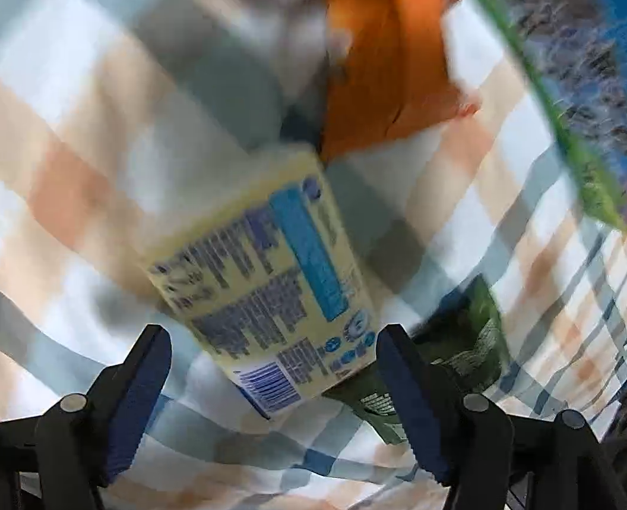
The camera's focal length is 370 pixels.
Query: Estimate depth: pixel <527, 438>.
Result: 6.3 cm.
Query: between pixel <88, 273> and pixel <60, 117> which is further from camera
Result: Pixel <88, 273>.
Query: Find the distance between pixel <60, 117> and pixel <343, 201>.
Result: 10.9 cm.
